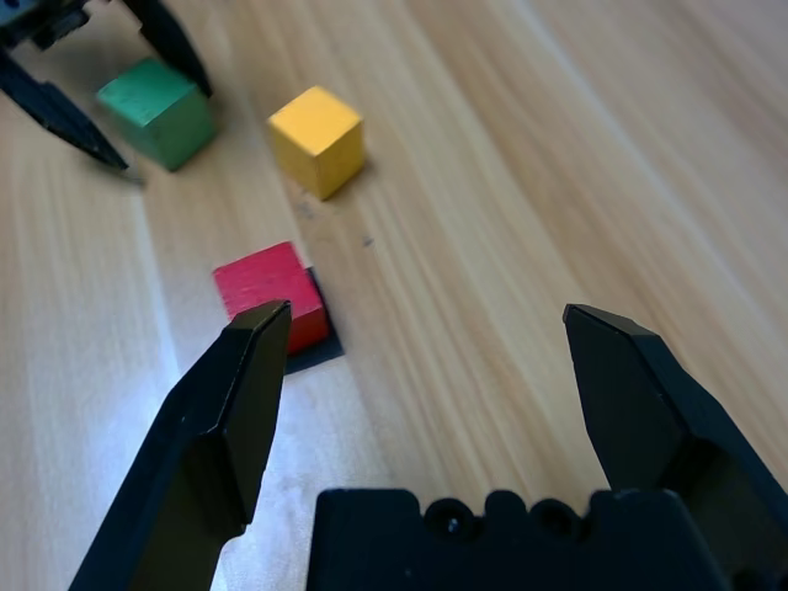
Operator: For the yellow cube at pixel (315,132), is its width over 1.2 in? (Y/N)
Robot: Y
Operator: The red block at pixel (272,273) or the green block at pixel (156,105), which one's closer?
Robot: The red block
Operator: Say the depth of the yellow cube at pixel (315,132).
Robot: 10.6 in
